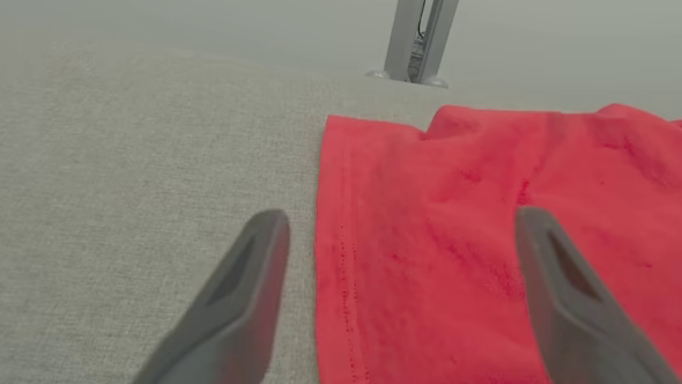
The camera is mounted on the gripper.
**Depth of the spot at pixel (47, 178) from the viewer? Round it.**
28 cm

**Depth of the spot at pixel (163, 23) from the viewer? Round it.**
71 cm

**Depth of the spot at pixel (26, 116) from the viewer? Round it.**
32 cm

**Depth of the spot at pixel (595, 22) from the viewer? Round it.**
68 cm

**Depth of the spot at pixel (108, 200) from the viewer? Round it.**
27 cm

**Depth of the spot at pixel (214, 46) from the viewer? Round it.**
72 cm

